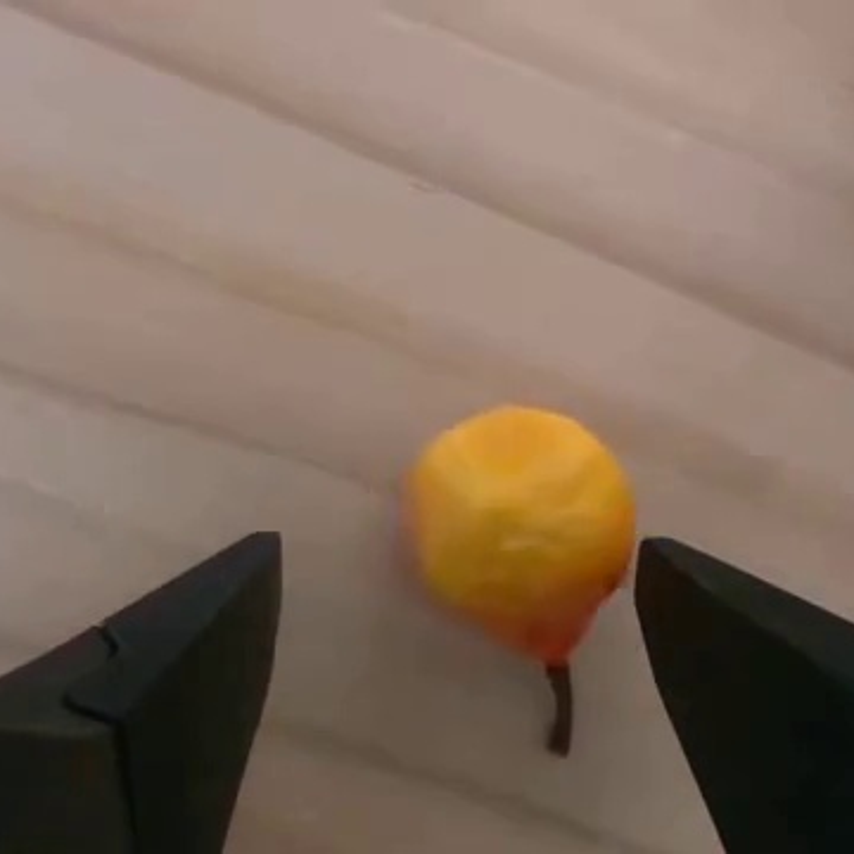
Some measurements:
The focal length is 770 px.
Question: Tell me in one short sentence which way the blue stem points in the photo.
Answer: The stem is dark brown, not blue, and it points downward.

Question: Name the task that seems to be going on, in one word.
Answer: Grasping

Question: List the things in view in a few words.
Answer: Yellow-orange fruit, two dark gripper fingers, pale striped surface

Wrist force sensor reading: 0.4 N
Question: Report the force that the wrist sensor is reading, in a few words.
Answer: 0.4 N

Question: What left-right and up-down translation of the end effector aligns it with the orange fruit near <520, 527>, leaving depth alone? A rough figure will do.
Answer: Right by 0 centimetres and up by 1 centimetre

